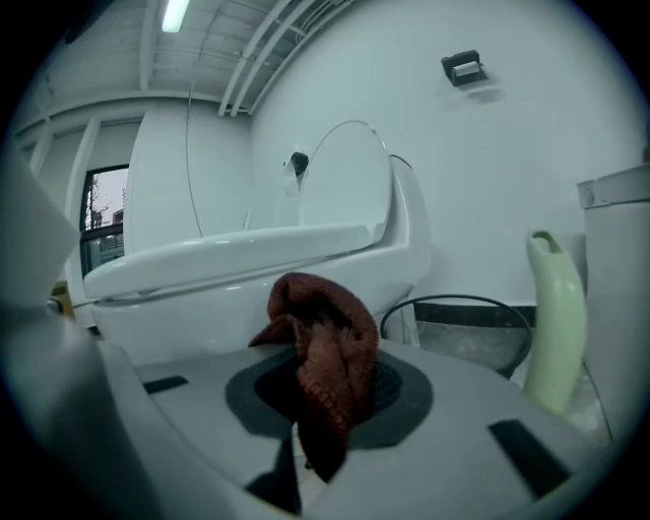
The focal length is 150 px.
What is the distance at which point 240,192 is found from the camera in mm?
1692

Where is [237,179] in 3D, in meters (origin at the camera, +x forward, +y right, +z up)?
(1.661, -1.180, 1.006)

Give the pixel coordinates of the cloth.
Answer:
(328, 359)

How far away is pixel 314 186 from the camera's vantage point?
50.4 centimetres

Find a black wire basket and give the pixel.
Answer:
[462, 328]

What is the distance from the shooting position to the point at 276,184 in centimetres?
134.3

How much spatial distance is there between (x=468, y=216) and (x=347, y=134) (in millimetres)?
519

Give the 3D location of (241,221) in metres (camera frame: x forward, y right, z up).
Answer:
(1.705, -1.084, 0.442)

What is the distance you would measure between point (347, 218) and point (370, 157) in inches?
6.66

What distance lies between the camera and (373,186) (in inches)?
13.17

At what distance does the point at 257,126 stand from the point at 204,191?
1088 millimetres

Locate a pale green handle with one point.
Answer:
(558, 323)

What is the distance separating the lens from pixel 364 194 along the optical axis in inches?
14.06

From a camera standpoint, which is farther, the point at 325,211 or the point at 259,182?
the point at 259,182

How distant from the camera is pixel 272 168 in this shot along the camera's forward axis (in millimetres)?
1362

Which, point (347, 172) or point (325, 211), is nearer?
point (347, 172)

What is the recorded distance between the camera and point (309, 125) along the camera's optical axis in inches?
36.53

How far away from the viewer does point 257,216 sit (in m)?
1.760

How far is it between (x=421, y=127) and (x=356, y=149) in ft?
1.370

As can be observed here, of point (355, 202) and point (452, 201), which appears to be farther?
point (452, 201)
